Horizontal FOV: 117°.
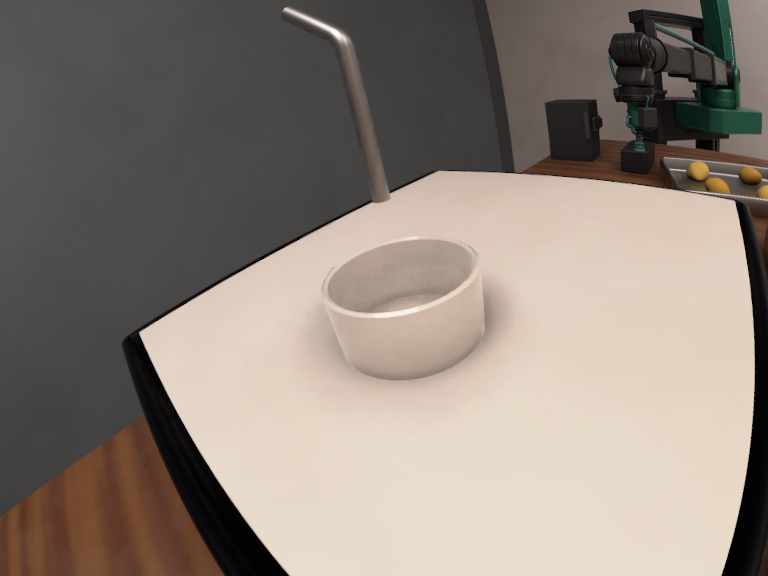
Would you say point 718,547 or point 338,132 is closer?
point 718,547

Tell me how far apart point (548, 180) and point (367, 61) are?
139.8cm

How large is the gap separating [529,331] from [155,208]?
121.9 cm

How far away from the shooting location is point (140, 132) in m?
0.952

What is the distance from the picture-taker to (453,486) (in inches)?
5.48

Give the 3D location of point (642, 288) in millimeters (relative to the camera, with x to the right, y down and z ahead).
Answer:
(179, 0, 217)

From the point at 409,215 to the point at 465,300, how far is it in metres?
0.264

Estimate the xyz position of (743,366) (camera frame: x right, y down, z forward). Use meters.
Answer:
(0.195, 0.043, 0.134)

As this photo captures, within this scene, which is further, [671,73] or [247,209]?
[247,209]

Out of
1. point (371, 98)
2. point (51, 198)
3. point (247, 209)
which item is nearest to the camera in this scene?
point (51, 198)

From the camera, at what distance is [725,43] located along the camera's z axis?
80.0cm

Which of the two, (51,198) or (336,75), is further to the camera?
(336,75)

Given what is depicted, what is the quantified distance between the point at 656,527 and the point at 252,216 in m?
1.401

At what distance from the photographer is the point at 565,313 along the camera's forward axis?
0.715 ft

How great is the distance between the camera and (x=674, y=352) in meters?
0.162

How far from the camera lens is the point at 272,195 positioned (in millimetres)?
1352

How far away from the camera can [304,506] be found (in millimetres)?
144

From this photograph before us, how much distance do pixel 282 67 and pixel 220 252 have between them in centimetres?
74.6

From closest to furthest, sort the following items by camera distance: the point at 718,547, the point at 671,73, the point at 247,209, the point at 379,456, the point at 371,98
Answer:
the point at 718,547 → the point at 379,456 → the point at 671,73 → the point at 247,209 → the point at 371,98

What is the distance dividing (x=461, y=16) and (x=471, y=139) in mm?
811

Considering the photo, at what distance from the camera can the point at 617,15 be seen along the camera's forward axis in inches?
63.40

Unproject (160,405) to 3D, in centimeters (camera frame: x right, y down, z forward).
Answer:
(-18.3, 9.6, 26.0)

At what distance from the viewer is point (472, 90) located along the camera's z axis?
6.756ft
